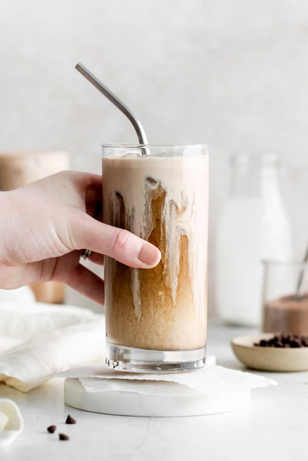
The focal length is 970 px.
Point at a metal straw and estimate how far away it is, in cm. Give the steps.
Pixel: (117, 104)
Endpoints: (79, 62), (148, 152)
Size in pixels = √((148 - 79)² + (152 - 62)²) = 113 px
True size ≈ 7.5 cm
Distance from the camera = focal length · true size / size in pixels = 970 · 7.5 / 113 = 64.4 cm
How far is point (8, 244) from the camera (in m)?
0.644
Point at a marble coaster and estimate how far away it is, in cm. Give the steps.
Pixel: (152, 398)
Endpoints: (64, 395), (249, 401)
Size in pixels = √((249 - 64)² + (401 - 395)²) = 185 px
True size ≈ 12.0 cm
Distance from the camera = focal length · true size / size in pixels = 970 · 12.0 / 185 = 62.9 cm
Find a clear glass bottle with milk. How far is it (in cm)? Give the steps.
Pixel: (249, 237)
Endpoints: (237, 324), (264, 155)
Size in pixels = √((264 - 237)² + (324 - 155)²) = 171 px
True size ≈ 17.8 cm
Distance from the camera = focal length · true size / size in pixels = 970 · 17.8 / 171 = 101.0 cm
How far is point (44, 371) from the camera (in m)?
0.693
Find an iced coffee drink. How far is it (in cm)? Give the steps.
Pixel: (180, 273)
Endpoints: (158, 147), (158, 370)
Size in pixels = 370 - 147 = 223 px
True size ≈ 14.5 cm
Distance from the camera = focal length · true size / size in pixels = 970 · 14.5 / 223 = 63.1 cm
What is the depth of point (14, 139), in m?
1.130
